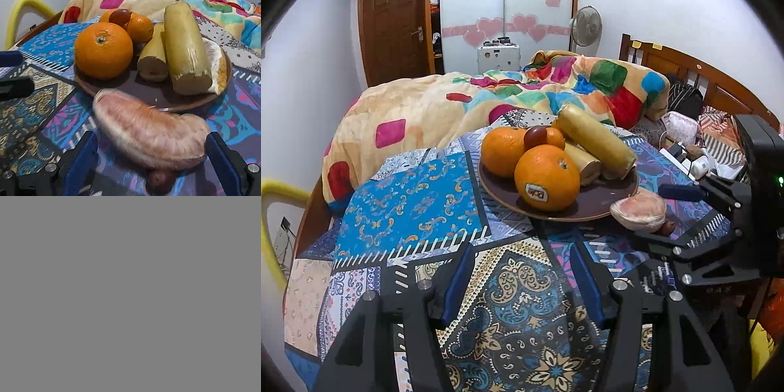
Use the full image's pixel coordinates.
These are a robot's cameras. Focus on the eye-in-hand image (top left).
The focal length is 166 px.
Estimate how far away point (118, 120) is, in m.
0.111
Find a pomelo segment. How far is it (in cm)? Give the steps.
Position in the image: (152, 129)
Edge pixels: (138, 164), (156, 109)
Apparent span = √((156 - 138)² + (164 - 109)²) = 58 px
Physical span ≈ 4.2 cm
Distance from the camera = focal length · physical span / apparent span = 166 · 4.2 / 58 = 12.0 cm
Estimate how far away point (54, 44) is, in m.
0.263
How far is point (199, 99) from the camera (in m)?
0.143
